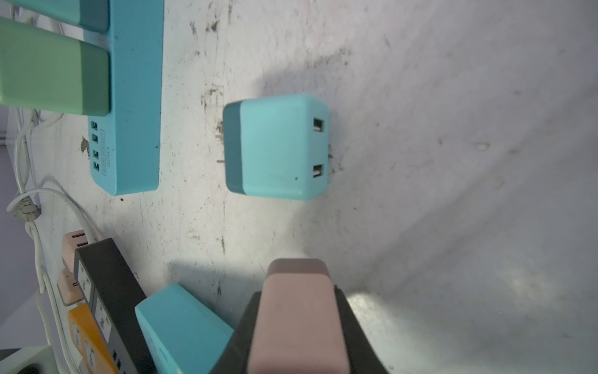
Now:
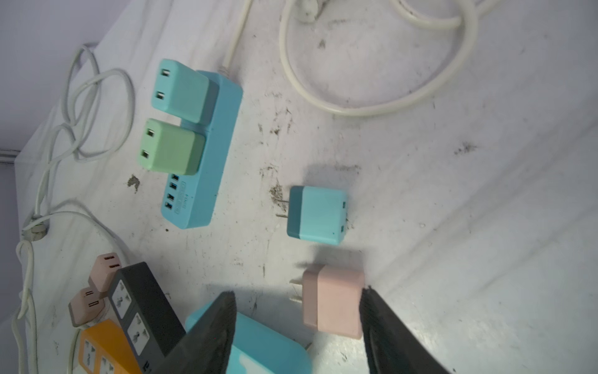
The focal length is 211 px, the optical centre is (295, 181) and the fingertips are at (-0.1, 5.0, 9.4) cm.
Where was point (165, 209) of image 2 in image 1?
[94, 172]
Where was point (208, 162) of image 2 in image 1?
[124, 94]
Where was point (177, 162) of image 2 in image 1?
[60, 93]
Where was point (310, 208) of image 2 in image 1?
[256, 139]
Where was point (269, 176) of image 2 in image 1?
[214, 105]
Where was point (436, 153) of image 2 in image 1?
out of view
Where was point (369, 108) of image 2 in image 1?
out of view
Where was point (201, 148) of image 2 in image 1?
[106, 71]
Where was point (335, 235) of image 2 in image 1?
[300, 181]
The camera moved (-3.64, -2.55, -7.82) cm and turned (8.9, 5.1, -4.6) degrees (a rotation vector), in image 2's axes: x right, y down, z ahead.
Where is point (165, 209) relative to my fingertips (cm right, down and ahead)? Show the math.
Same point in image 1: (94, 172)
Lens distortion: small
Corrected for the turn = (94, 172) rotated by (-8.9, -5.1, 4.6) degrees = (55, 187)
Disparity in x = 55 − 165 = -110 px
Pixels from centre = 55 − 295 = -240 px
Depth = (focal length × move right − pixels from centre × move ahead) / disparity = (211 × (-3.64) − (-240) × (-7.82)) / (-110) = (-768.04 − 1876.8) / (-110) = -2644.84 / (-110) = 24.0 cm
Right of the camera = (x − centre x) × depth / focal length = (165 − 295) × 24.0 / 211 = -14.8 cm
Down from the camera = (y − centre y) × depth / focal length = (209 − 181) × 24.0 / 211 = 3.2 cm
From the fingertips = (right, down, depth) − fingertips = (-14.8, 3.2, 24.0) − (-0.1, 5.0, 9.4) = (-14.7, -1.8, 14.6) cm
Would the fingertips close on that exact spot? no
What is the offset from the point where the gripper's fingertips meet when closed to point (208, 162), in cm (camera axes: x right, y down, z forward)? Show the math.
Same point in image 1: (124, 94)
Lens distortion: small
Corrected for the turn = (124, 94) rotated by (-8.9, -5.1, 4.6) degrees = (108, 111)
Disparity in x = 108 − 208 = -100 px
Pixels from centre = 108 − 295 = -187 px
Depth = (focal length × move right − pixels from centre × move ahead) / disparity = (211 × (-3.64) − (-187) × (-7.82)) / (-100) = (-768.04 − 1462.34) / (-100) = -2230.38 / (-100) = 22.3 cm
Right of the camera = (x − centre x) × depth / focal length = (208 − 295) × 22.3 / 211 = -9.2 cm
Down from the camera = (y − centre y) × depth / focal length = (162 − 181) × 22.3 / 211 = -2.0 cm
From the fingertips = (right, down, depth) − fingertips = (-9.2, -2.0, 22.3) − (-0.1, 5.0, 9.4) = (-9.1, -7.0, 12.9) cm
Would the fingertips close on that exact spot? no
